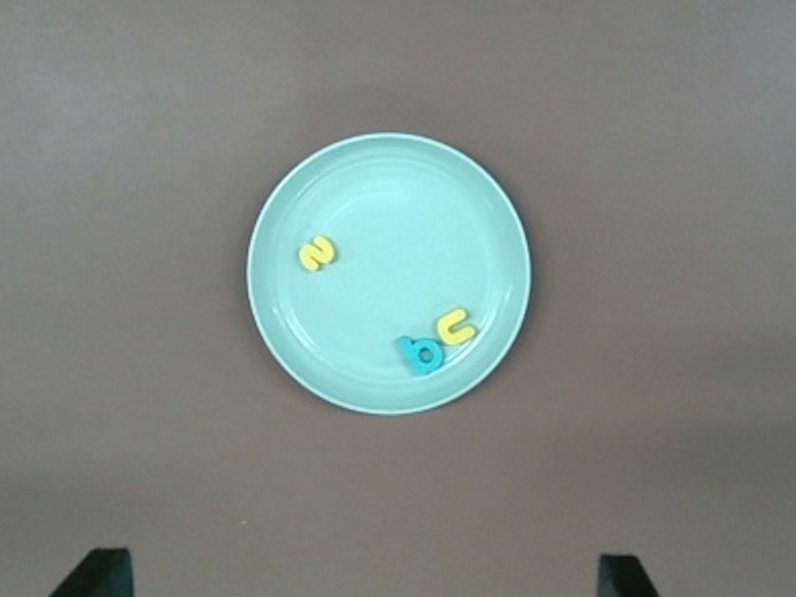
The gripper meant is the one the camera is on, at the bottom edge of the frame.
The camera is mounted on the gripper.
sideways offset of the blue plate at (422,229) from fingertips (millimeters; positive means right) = +13
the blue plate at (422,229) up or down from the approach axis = up
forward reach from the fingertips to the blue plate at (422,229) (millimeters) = 413
